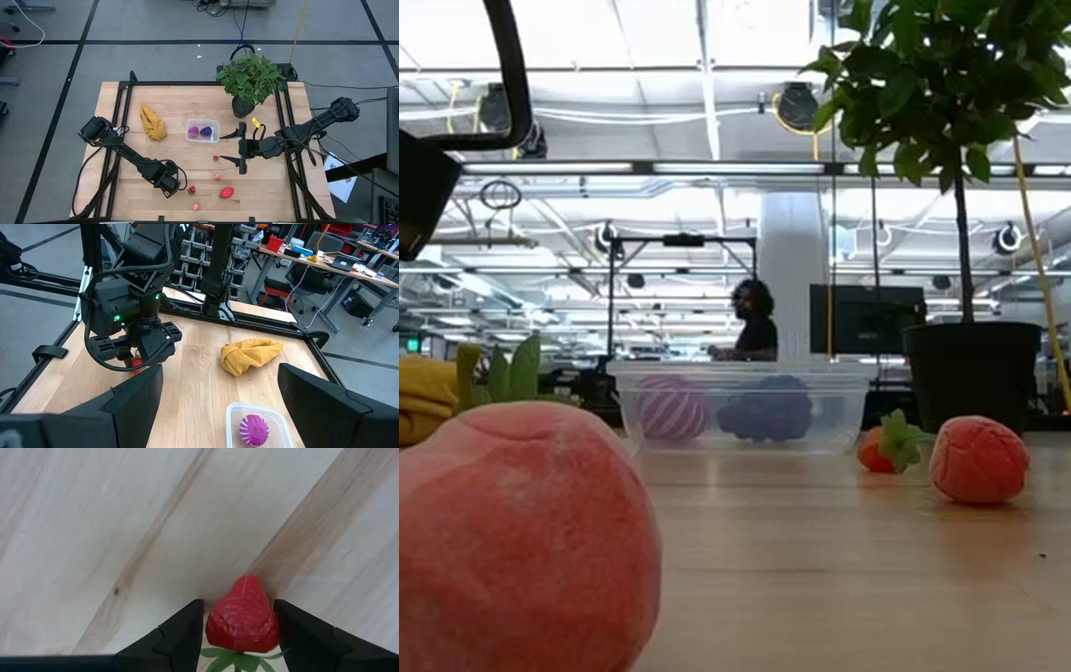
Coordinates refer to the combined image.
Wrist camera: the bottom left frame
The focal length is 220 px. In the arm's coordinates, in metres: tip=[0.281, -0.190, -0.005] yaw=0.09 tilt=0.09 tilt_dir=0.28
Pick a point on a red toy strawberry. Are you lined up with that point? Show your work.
Red toy strawberry: at (243, 621)
Where the gripper would land: (239, 610)
Gap right in the image ≈ -0.002 m
Gap up in the image ≈ 0.006 m (as if seen from straight overhead; perspective puts the point's pixel below the landing spot)
Image right, in the arm's axes = (cos(yaw), sin(yaw)) = (cos(0.09), sin(0.09)) = (0.996, 0.090)
Image up, in the arm's axes = (-sin(yaw), cos(yaw)) = (-0.090, 0.996)
Move = gap right * image right + gap up * image up = -0.002 * (0.996, 0.090) + 0.006 * (-0.090, 0.996) = (-0.003, 0.006) m
New position = tip + move = (0.281, -0.190) + (-0.003, 0.006) = (0.278, -0.184) m
Distance to move = sqrt((-0.003)^2 + 0.006^2) = 0.007 m
Lined up (within 0.02 m)? 0.007 < 0.02, so yes
